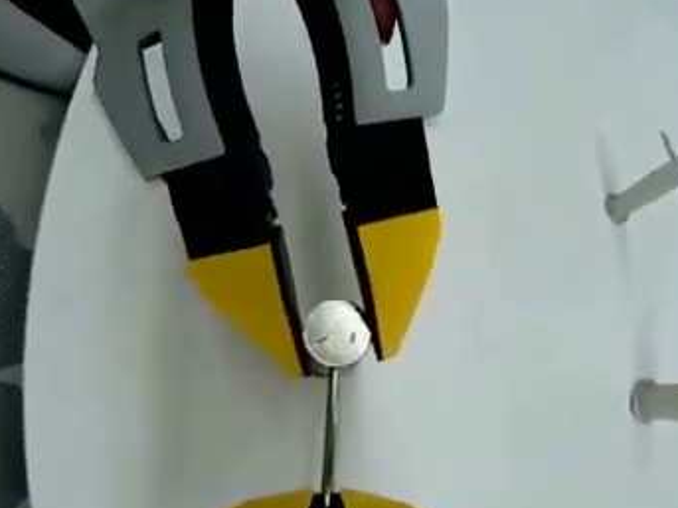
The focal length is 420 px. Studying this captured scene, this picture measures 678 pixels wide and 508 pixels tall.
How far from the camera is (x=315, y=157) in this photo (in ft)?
0.667

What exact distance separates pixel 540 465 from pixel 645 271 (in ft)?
0.429

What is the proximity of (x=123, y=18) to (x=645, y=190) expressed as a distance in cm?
23.4

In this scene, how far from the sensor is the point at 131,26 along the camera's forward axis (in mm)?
74

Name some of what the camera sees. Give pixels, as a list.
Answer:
- cotter pin [331,429]

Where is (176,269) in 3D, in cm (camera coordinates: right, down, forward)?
(-7.4, 0.6, 18.2)

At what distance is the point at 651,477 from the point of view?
0.168 meters

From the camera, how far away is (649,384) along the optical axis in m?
0.178

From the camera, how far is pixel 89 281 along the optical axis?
17.7 cm

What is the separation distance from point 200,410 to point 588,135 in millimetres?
268

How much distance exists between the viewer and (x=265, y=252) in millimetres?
99

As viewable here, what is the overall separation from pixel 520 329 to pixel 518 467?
0.218 ft

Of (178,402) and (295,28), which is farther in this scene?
(295,28)

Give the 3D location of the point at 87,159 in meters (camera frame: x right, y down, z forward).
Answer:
(-0.135, -0.056, 0.196)

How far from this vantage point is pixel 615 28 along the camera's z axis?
0.270 metres

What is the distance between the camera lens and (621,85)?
0.808ft

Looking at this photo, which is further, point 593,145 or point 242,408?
point 593,145
